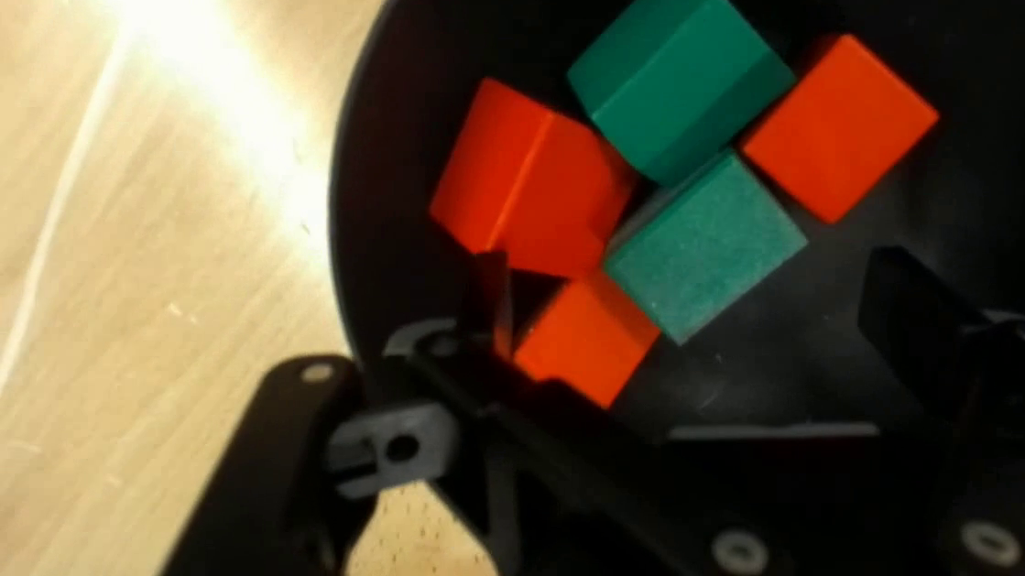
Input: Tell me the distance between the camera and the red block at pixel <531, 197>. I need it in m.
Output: Somewhere near 0.146 meters.
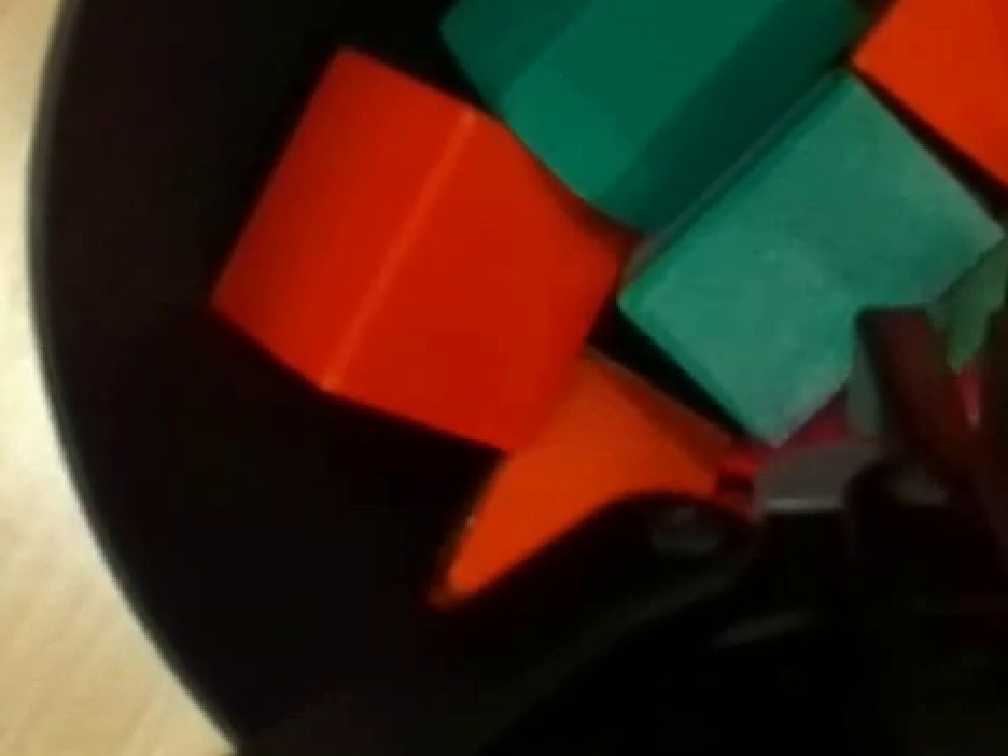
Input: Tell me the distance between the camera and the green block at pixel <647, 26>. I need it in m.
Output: Somewhere near 0.179 meters.
